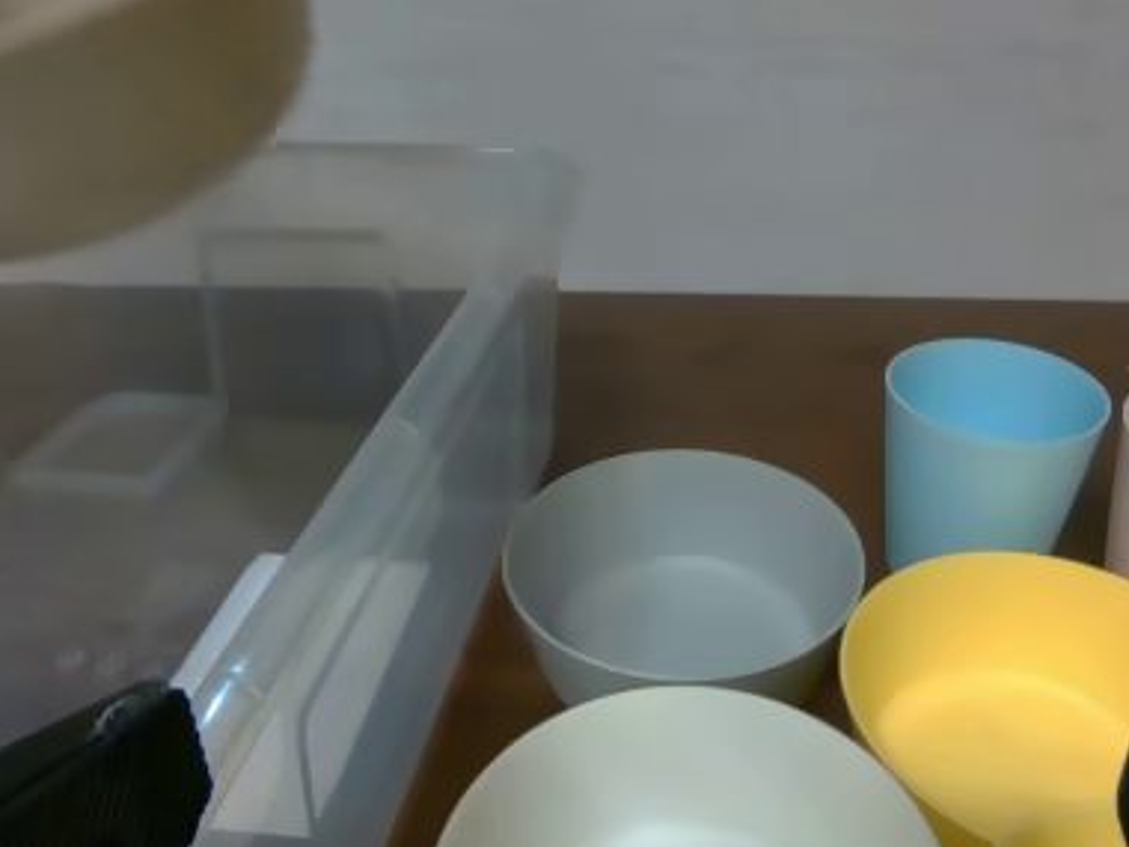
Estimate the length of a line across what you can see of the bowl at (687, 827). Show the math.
Real span ≈ 11.5 cm
Edge pixels: (447, 823), (925, 823)
Span in the image = 925 - 447 = 478 px
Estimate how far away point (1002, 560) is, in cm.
31.9
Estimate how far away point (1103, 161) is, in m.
0.565
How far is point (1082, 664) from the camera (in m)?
0.323
